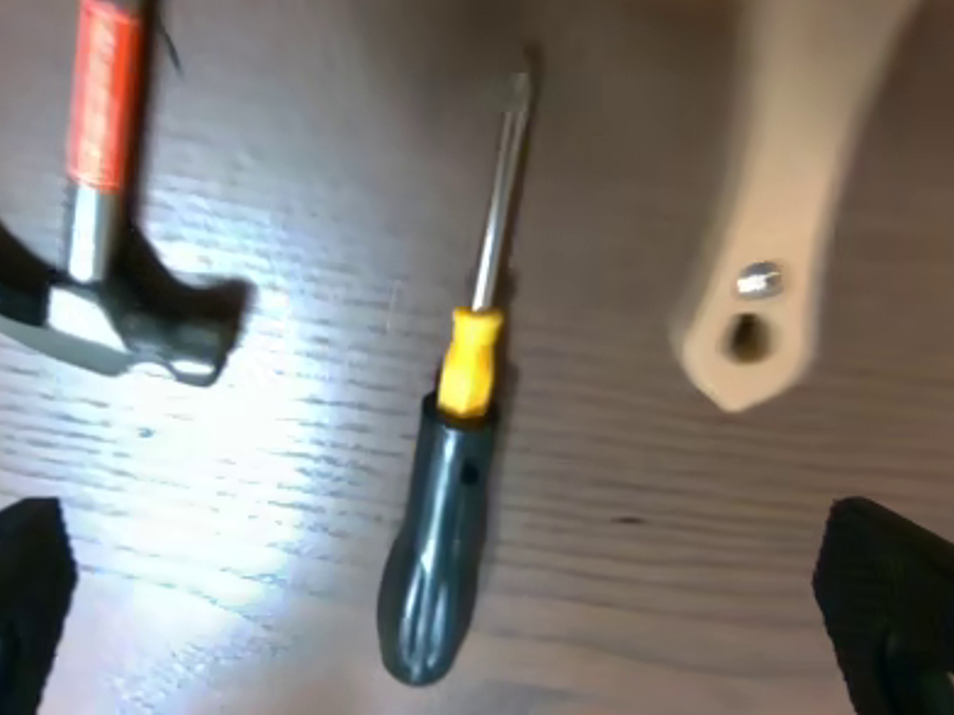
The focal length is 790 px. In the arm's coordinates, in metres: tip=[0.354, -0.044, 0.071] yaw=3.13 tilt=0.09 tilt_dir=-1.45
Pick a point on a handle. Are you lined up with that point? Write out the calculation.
Handle: pixel (436, 548)
Going straight down, the gripper lands at: (444, 305)
Offset right in the image: about -0.001 m
Offset up in the image: about -0.054 m
Image right, in the arm's axes = (cos(yaw), sin(yaw)) = (cos(3.13), sin(3.13)) = (-1.000, 0.012)
Image up, in the arm's axes = (-sin(yaw), cos(yaw)) = (-0.012, -1.000)
Move = offset right * image right + offset up * image up = -0.001 * (-1.000, 0.012) + (-0.054) * (-0.012, -1.000) = (0.002, 0.054) m
New position = tip + move = (0.354, -0.044) + (0.002, 0.054) = (0.356, 0.010) m
Distance to move = sqrt(0.002^2 + 0.054^2) = 0.054 m
Lined up (within 0.02 m)? 0.054 >= 0.02, so no
